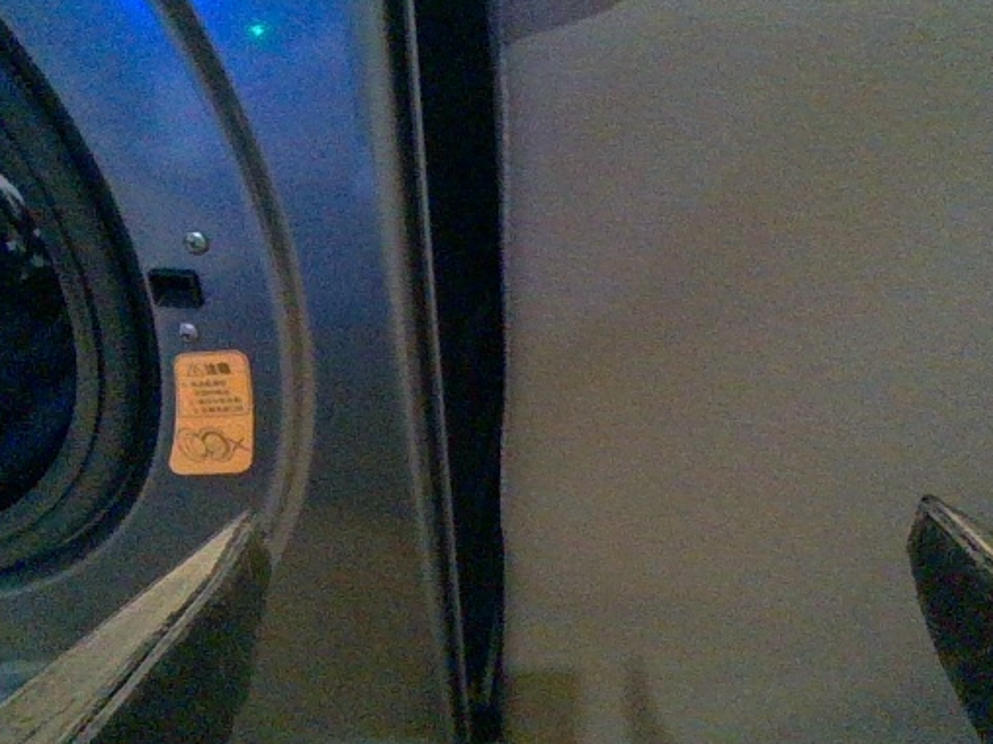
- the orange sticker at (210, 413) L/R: left
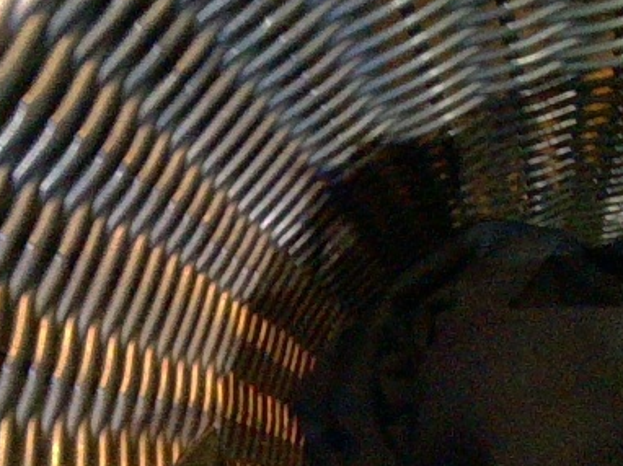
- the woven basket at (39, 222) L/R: left
